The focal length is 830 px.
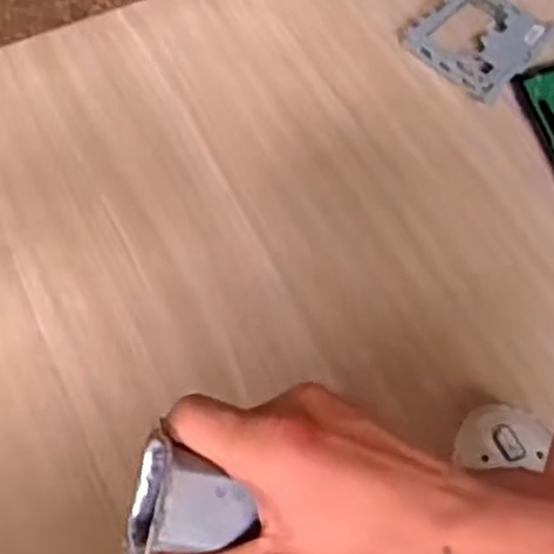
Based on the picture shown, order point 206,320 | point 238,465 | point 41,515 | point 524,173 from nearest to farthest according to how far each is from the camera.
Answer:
point 238,465 < point 41,515 < point 206,320 < point 524,173

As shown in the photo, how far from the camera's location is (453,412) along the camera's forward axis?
812 millimetres

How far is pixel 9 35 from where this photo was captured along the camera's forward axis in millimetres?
985

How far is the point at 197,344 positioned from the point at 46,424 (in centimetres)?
15.7

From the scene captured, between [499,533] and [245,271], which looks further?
[245,271]

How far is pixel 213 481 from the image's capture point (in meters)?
0.325

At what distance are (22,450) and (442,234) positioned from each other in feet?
1.561

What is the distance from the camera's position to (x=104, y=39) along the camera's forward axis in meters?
0.975

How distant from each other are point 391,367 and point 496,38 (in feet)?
1.468

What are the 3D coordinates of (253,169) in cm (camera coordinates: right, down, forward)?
(-2.6, -11.9, 90.8)

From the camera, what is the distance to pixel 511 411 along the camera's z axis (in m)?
0.764

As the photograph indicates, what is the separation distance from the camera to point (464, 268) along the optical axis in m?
0.884

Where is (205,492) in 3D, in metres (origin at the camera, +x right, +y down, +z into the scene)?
(-0.027, 0.080, 0.324)

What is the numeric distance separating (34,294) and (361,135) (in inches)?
15.73

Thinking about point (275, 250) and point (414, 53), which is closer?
point (275, 250)

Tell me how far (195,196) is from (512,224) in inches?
13.70

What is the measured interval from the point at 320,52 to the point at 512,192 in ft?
0.931

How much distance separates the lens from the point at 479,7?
1.037m

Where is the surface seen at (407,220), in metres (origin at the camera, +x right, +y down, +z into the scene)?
(0.142, -0.063, 0.910)

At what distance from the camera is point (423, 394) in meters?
0.815

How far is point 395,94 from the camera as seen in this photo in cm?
97.4

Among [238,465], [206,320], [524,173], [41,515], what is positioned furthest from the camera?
[524,173]

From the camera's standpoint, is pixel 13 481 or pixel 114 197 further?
pixel 114 197
